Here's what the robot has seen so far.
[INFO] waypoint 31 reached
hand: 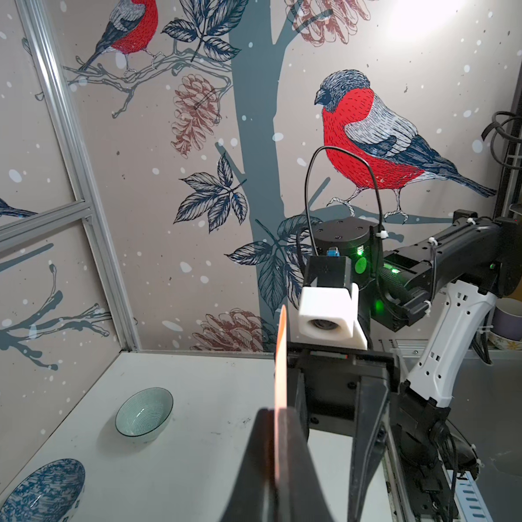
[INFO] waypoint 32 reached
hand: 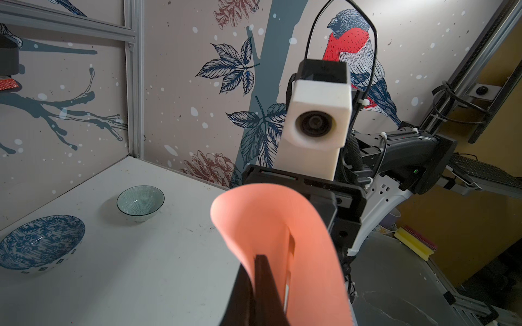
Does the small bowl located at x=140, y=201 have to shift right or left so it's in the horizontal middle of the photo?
right
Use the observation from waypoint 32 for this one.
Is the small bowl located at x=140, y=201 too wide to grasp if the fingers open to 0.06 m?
yep
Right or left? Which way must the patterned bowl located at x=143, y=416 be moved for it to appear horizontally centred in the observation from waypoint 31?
right
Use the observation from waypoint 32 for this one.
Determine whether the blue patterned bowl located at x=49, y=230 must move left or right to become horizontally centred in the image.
right
